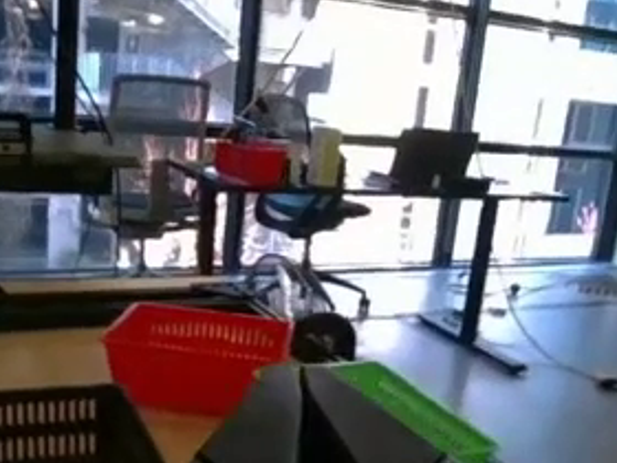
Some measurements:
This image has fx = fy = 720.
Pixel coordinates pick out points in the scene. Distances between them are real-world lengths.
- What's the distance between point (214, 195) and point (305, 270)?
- 2.8 ft
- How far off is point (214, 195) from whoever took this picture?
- 9.1 ft
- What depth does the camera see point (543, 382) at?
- 10.5 ft
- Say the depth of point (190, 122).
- 12.1 ft
